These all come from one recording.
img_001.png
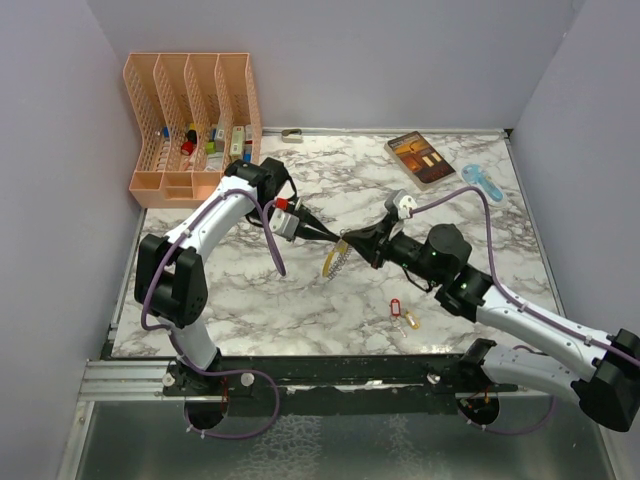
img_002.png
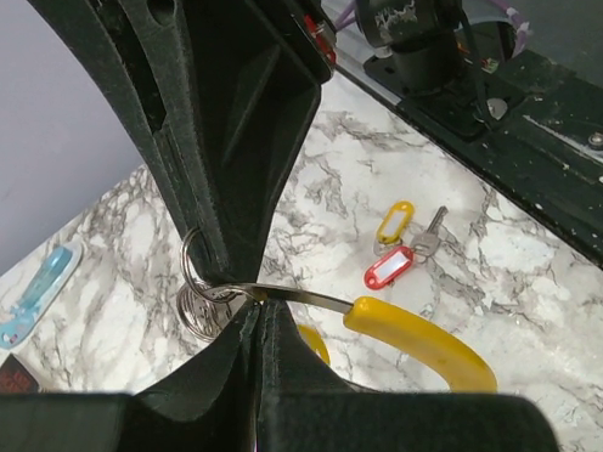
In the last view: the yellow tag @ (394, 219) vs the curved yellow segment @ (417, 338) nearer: The curved yellow segment.
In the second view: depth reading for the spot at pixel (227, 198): 14.2cm.
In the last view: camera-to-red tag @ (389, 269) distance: 41.3cm.
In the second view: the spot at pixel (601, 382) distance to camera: 30.3cm.
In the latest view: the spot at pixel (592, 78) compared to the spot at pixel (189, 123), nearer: The spot at pixel (189, 123).
